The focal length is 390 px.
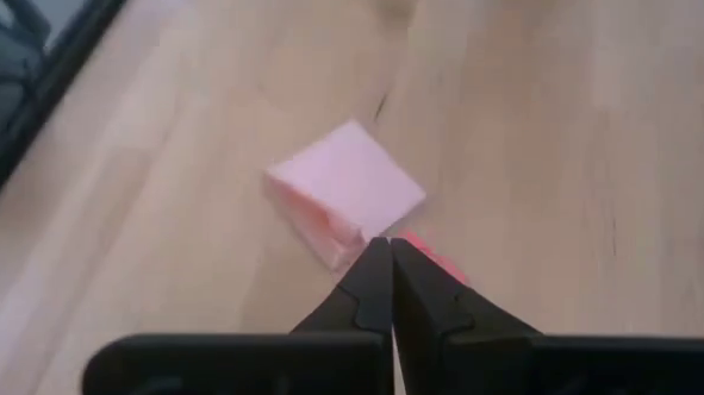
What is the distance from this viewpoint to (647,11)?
316mm

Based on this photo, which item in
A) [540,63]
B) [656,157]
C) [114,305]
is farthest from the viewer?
[540,63]

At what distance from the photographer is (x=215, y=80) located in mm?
291

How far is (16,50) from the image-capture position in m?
0.296

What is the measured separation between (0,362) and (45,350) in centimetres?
2.4

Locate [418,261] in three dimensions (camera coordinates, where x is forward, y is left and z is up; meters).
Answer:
(0.092, -0.016, -0.015)

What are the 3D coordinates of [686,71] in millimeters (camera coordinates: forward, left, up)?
(293, -254, 95)

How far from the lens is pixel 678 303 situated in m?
0.227

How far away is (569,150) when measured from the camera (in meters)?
0.267

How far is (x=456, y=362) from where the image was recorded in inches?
2.05

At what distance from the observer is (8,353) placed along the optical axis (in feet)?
0.708

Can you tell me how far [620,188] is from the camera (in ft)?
0.838

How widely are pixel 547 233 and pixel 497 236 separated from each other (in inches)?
1.27

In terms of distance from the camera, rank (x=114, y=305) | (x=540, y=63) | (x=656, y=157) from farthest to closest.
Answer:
(x=540, y=63), (x=656, y=157), (x=114, y=305)

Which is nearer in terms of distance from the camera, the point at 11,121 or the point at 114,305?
the point at 114,305

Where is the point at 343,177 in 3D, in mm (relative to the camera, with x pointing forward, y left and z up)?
(247, 5, 13)

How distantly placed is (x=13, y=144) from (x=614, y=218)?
0.407 metres

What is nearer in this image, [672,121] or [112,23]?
[672,121]

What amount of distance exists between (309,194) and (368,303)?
172mm

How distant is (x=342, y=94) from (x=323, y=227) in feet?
0.374

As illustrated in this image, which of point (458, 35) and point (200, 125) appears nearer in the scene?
point (200, 125)

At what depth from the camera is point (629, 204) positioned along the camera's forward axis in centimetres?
25.1
